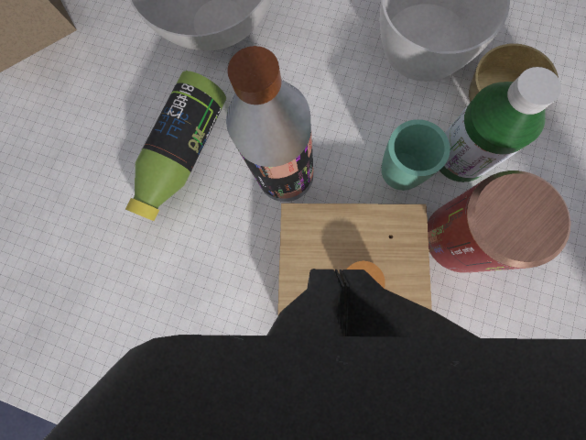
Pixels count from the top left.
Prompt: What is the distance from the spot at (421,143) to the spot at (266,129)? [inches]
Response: 7

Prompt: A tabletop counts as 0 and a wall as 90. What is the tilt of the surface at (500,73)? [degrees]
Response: 0

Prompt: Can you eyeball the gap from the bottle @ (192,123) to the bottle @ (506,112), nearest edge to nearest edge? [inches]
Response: 9

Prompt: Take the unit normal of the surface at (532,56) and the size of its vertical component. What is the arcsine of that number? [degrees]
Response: 10

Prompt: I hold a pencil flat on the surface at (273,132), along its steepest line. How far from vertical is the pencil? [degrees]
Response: 27

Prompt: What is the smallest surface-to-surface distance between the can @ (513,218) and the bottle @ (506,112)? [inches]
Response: 1

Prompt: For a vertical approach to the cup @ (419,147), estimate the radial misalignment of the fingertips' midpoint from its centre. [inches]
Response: 6

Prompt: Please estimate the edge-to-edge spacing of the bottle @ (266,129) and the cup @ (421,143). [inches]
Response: 3

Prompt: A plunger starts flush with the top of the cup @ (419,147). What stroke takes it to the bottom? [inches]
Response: 2

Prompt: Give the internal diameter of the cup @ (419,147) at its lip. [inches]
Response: 2

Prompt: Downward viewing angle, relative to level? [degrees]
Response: 78

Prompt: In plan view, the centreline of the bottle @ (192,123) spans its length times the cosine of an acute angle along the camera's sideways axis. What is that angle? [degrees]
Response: 67

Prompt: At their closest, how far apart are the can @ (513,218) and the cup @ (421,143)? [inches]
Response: 1

